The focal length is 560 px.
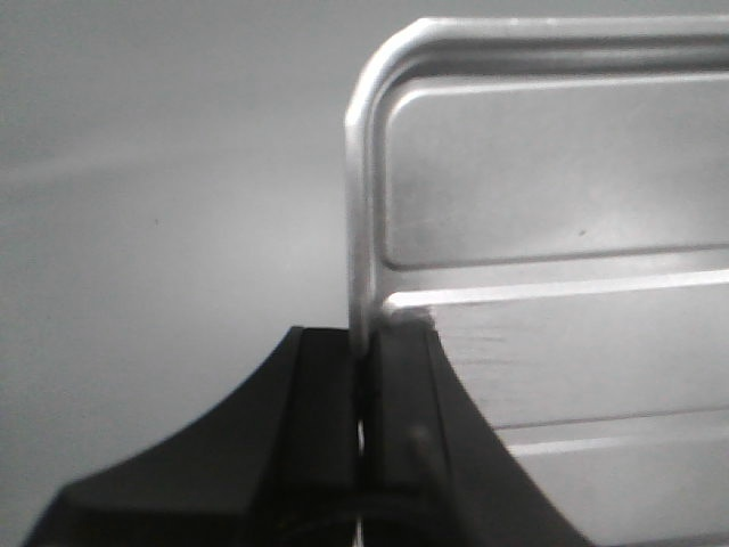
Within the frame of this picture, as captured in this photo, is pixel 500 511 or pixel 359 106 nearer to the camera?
pixel 500 511

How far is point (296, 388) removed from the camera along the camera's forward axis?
9.1cm

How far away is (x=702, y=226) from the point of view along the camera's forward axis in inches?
5.57

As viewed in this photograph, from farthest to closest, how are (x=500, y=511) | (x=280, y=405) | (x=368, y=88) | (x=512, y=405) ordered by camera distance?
(x=512, y=405) → (x=368, y=88) → (x=280, y=405) → (x=500, y=511)

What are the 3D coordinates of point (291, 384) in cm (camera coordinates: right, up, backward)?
(-1.0, -2.2, -9.0)

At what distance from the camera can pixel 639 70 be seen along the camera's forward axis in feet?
0.412

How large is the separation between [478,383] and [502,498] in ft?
0.281

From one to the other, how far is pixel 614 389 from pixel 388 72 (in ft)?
0.333

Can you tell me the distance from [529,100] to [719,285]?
0.230ft

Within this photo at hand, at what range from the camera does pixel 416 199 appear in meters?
0.129

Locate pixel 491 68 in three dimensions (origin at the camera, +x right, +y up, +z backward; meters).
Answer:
(0.030, 0.038, -0.120)

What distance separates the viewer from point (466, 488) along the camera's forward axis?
0.067m

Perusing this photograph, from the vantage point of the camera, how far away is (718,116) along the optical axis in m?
0.132

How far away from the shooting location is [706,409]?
6.24 inches

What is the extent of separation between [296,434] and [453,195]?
71 millimetres

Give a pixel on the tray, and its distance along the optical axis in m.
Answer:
[546,204], 0.135 m

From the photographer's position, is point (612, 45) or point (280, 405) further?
point (612, 45)

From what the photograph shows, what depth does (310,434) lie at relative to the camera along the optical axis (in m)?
0.080
